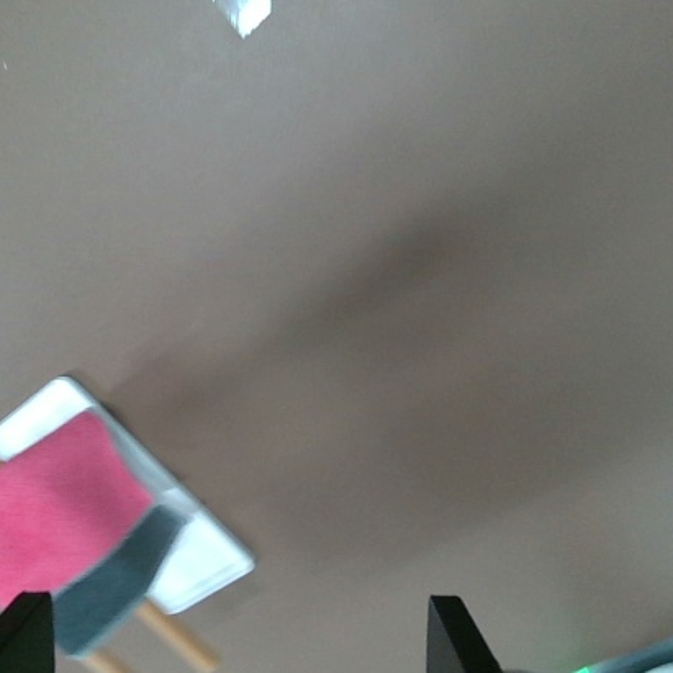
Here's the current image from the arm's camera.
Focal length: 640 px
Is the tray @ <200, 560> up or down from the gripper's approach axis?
down
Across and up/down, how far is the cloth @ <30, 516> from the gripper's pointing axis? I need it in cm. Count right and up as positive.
-16.3, -6.3
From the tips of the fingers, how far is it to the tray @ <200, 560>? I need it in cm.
43.7
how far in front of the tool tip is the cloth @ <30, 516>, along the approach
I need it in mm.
264
